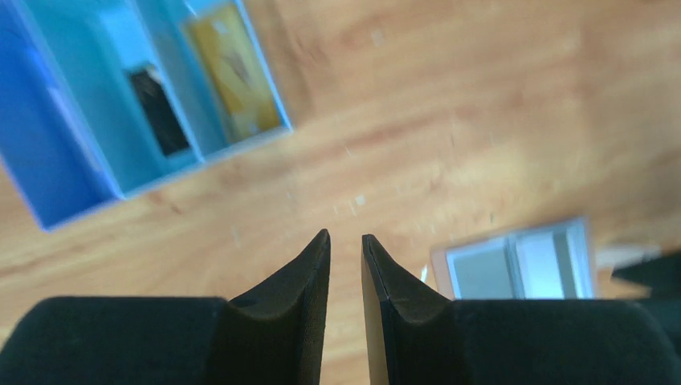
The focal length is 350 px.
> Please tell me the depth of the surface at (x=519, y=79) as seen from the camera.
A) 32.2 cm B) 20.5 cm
A) 32.2 cm
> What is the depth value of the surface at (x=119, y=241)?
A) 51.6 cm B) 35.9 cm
B) 35.9 cm
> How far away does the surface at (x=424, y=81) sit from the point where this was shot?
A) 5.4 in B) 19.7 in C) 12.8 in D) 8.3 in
C) 12.8 in
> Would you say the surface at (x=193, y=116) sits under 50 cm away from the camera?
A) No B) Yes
B) Yes
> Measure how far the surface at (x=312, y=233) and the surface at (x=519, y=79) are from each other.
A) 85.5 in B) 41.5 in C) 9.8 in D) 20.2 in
C) 9.8 in
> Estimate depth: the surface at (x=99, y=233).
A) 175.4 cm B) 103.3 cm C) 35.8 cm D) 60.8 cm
C) 35.8 cm
